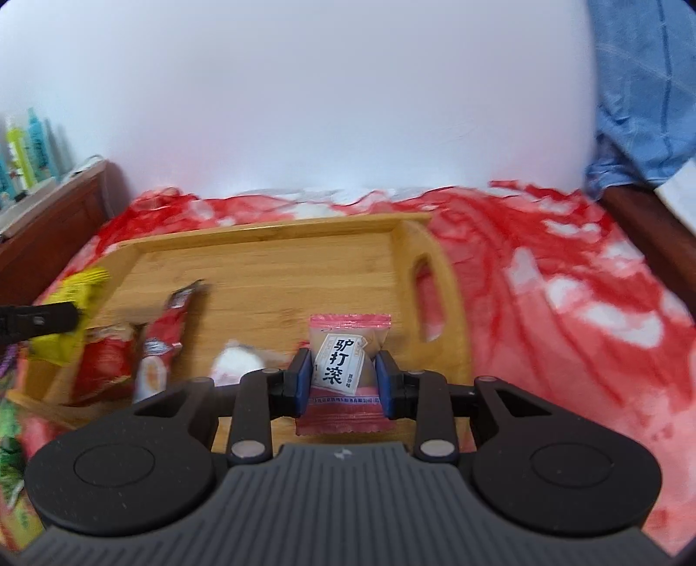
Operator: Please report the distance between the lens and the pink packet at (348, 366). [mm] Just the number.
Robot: 136
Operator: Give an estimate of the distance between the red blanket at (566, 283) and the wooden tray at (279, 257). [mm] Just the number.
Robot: 278
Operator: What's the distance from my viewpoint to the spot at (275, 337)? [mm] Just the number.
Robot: 228
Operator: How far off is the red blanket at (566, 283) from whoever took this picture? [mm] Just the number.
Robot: 253
